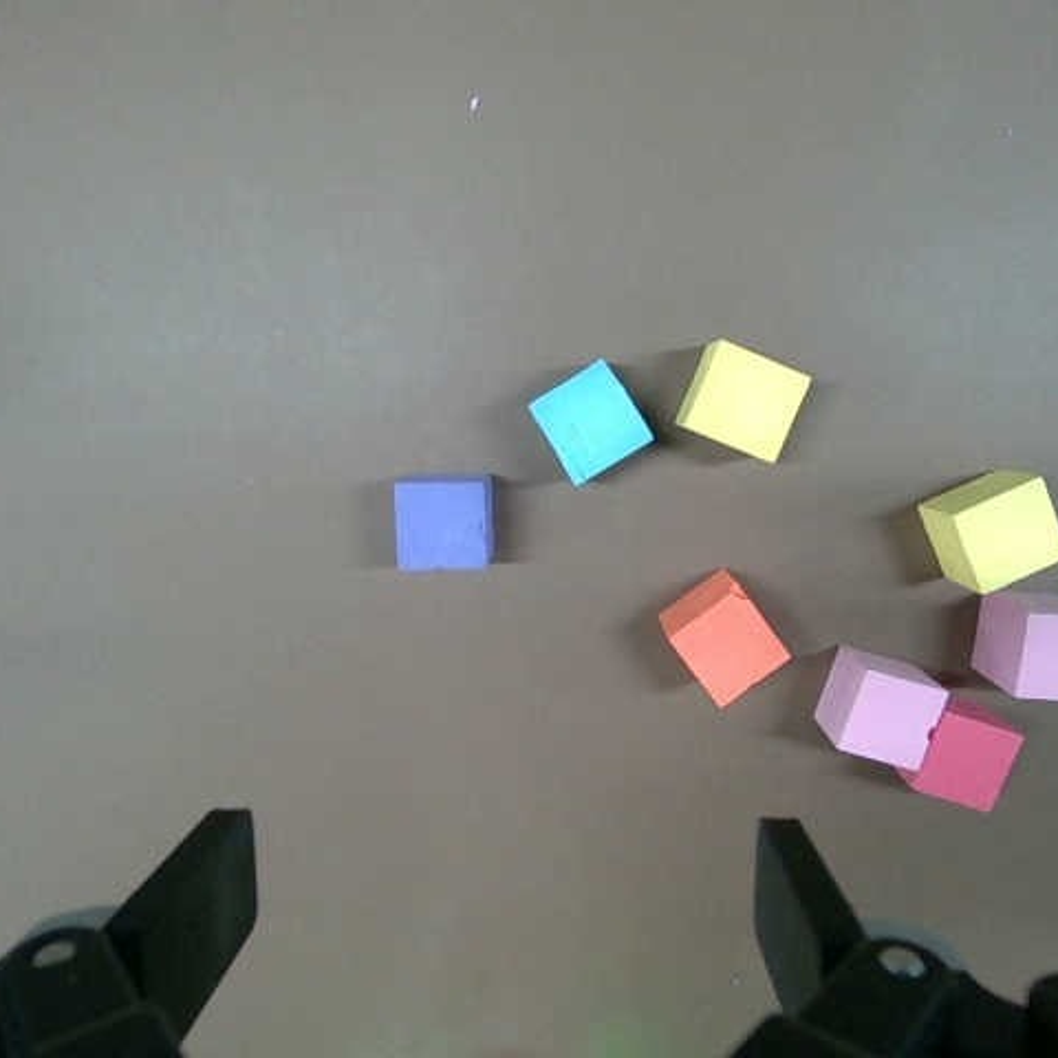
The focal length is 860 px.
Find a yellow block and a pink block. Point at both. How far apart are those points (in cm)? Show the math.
Yellow block: pixel (741, 402), depth: about 54.8 cm
Pink block: pixel (973, 750), depth: about 58.4 cm
Gap in the image plane: about 28.7 cm
Depth gap = 58.4 - 54.8 = 3.6 cm
Straight-line distance = sqrt(gap in the image plane^2 + depth gap^2) = sqrt(28.7^2 + 3.6^2) = 28.9 cm
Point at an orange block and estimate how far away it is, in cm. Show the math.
Location: (721, 638)
Opposite edges: (690, 593), (755, 682)
Size in the image = sqrt((755 - 690)^2 + (682 - 593)^2) = 110 px
True size: about 7.5 cm
Distance = focal length * true size / size in the image = 860 * 7.5 / 110 = 58.6 cm
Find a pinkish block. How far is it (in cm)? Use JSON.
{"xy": [1041, 644], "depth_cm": 56.7}
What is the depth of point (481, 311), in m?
0.60
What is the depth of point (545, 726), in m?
0.65
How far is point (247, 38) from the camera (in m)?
0.57
